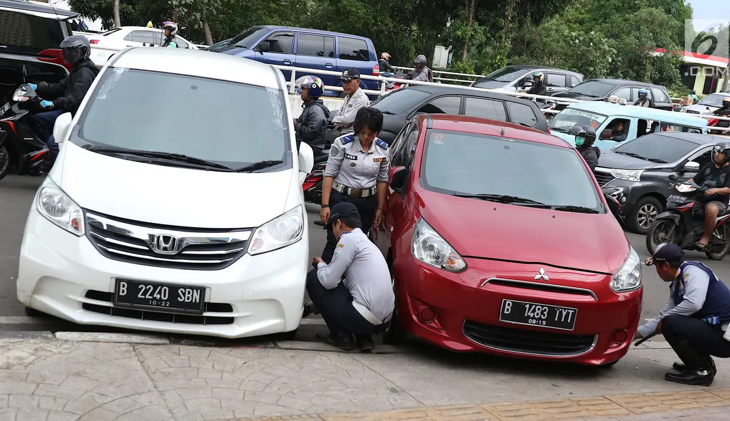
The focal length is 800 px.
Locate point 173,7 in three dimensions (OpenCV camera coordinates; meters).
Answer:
(-6.71, -7.12, 27.89)

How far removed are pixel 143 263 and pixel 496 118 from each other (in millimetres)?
8380

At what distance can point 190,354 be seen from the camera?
5023 millimetres

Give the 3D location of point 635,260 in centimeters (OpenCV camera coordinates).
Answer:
(204, 38, 600)

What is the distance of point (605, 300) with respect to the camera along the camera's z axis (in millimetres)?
5578

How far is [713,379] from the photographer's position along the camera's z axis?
613 centimetres

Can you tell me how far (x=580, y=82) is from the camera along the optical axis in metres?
25.3

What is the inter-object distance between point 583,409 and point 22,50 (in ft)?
30.2

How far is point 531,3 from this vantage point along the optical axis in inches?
1227

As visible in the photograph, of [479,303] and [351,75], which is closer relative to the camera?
[479,303]

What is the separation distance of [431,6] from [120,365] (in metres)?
28.1

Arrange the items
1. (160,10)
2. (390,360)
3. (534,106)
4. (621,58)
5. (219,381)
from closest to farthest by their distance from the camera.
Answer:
(219,381), (390,360), (534,106), (160,10), (621,58)

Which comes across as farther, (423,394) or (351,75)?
(351,75)

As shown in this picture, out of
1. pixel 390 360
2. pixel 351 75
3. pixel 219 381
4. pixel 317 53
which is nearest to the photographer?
pixel 219 381

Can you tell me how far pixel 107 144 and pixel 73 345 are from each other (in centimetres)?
154

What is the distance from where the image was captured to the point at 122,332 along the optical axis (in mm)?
5285

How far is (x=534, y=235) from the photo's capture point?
5922mm

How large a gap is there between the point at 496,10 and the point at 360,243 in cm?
2682

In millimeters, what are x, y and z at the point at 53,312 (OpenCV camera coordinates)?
(-1963, 644, 5008)

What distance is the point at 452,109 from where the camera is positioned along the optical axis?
40.9 feet

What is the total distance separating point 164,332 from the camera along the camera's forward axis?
17.6 feet

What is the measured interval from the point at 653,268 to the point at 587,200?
446 centimetres
